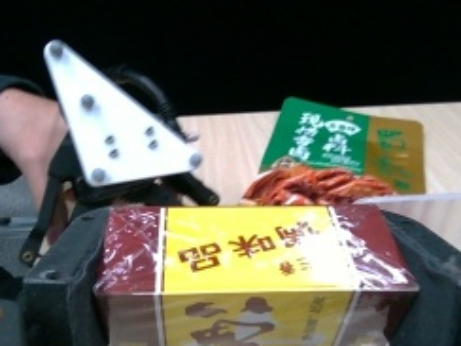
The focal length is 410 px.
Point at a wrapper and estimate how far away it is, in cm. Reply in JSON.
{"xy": [256, 295], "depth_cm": 7.7}
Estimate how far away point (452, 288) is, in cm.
6.9
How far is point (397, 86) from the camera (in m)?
0.867
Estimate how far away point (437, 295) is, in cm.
7.3
